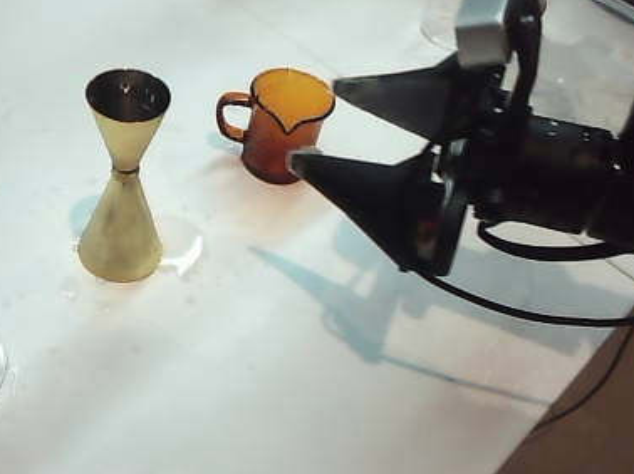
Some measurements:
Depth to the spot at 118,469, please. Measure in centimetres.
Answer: about 37.4 centimetres
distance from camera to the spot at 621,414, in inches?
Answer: about 57.1 inches
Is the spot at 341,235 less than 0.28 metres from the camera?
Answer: no
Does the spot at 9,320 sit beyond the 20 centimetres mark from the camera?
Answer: yes
